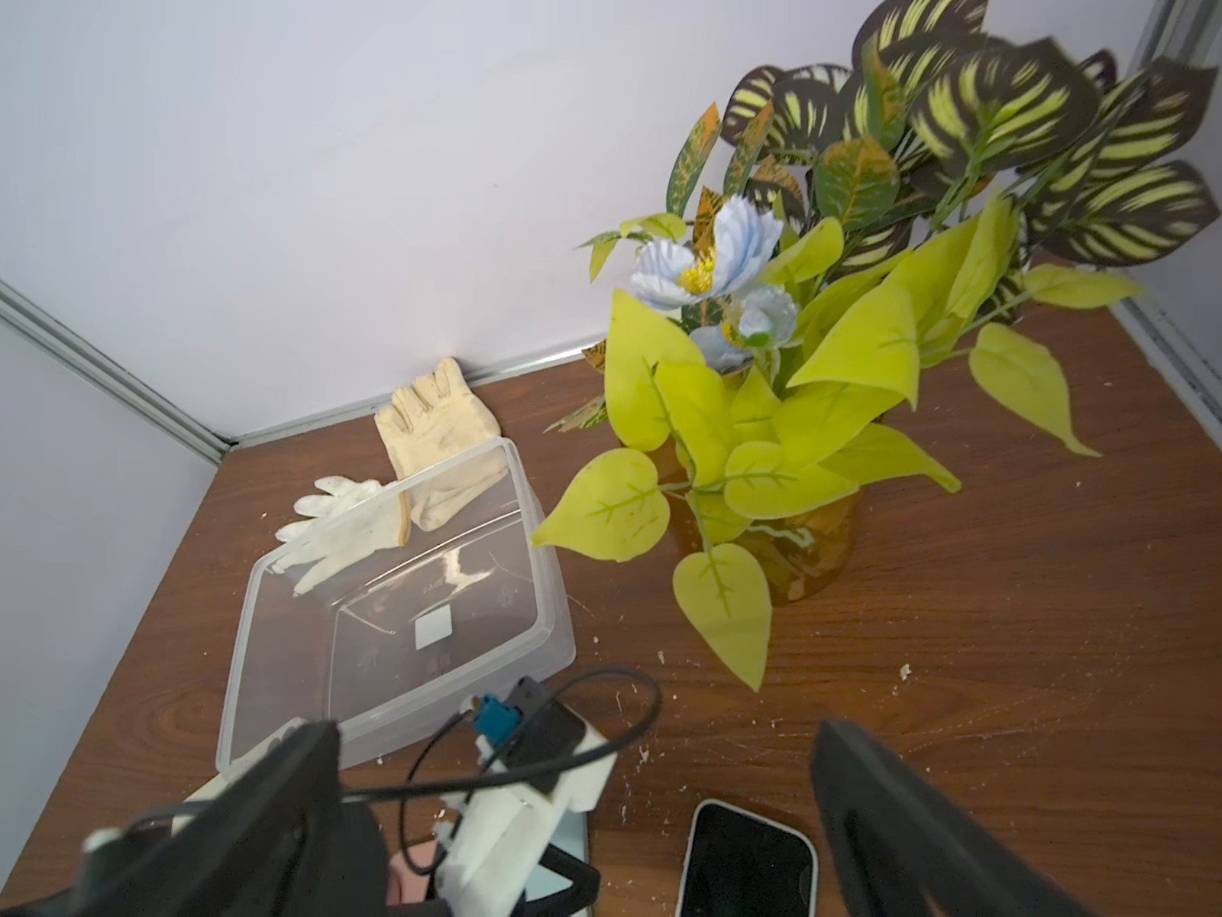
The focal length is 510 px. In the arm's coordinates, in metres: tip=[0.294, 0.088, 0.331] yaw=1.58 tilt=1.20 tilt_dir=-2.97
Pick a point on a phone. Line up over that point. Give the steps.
Phone: at (745, 866)
Spot straight below the gripper: (738, 878)
Offset right in the picture ≈ 0.006 m
Offset up in the picture ≈ 0.006 m
Picture right, in the arm's axes = (cos(yaw), sin(yaw)) = (cos(1.58), sin(1.58)) = (-0.009, 1.000)
Picture up, in the arm's axes = (-sin(yaw), cos(yaw)) = (-1.000, -0.009)
Move = offset right × picture right + offset up × picture up = 0.006 × (-0.009, 1.000) + 0.006 × (-1.000, -0.009) = (-0.006, 0.006) m
New position = tip + move = (0.294, 0.088) + (-0.006, 0.006) = (0.288, 0.094) m
Length of the move = √((-0.006)² + 0.006²) = 0.008 m
Lined up already (within 0.02 m)? 0.008 < 0.02, so yes
